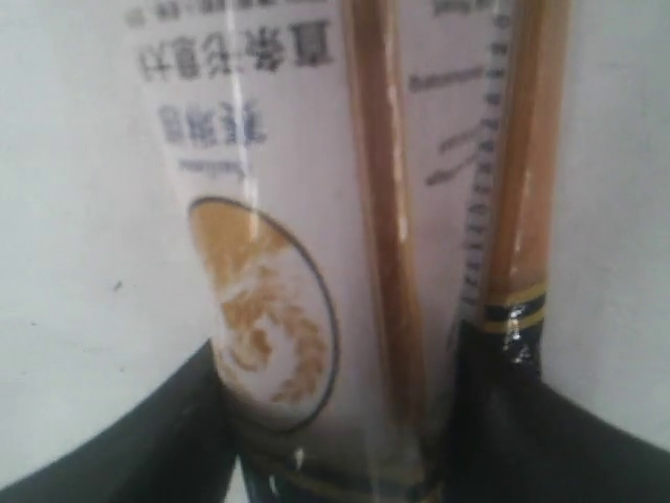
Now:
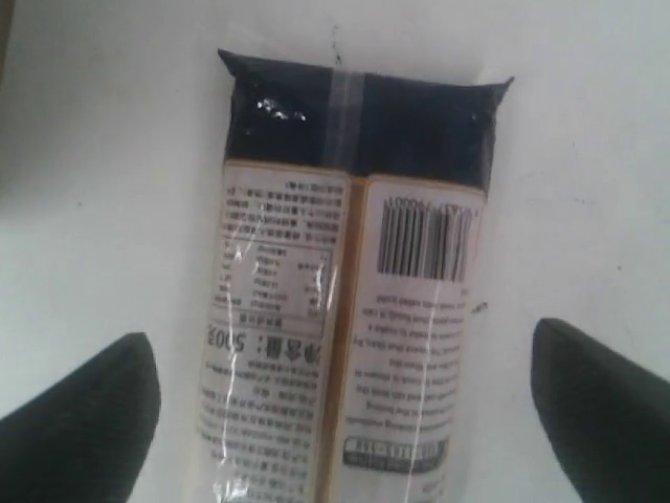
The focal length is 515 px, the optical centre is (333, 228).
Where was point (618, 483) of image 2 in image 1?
on the gripper
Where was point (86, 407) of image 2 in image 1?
on the gripper
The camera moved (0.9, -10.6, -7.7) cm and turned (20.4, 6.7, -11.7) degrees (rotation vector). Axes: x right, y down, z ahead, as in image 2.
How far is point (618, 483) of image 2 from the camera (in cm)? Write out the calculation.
In image 1: it moves with the camera, so can't triangulate
Depth ≈ 8.8 cm
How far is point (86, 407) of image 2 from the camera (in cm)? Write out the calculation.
In image 1: it moves with the camera, so can't triangulate
Depth ≈ 9.1 cm
